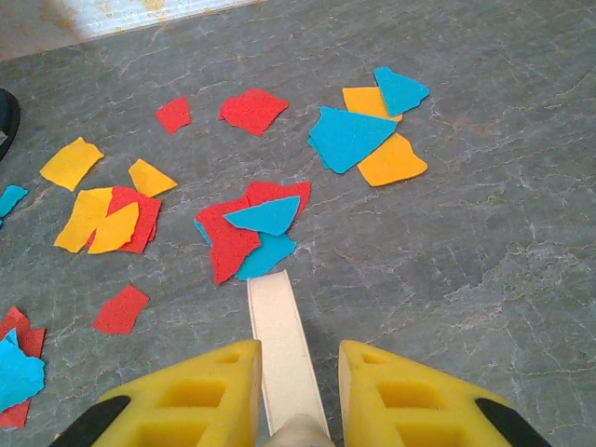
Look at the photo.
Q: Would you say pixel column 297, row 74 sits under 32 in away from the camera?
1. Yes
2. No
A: 1.
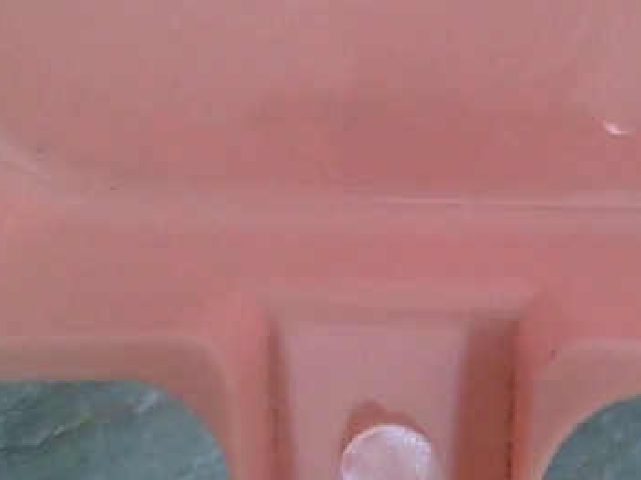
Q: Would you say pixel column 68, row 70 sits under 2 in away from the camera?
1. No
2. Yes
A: 1.
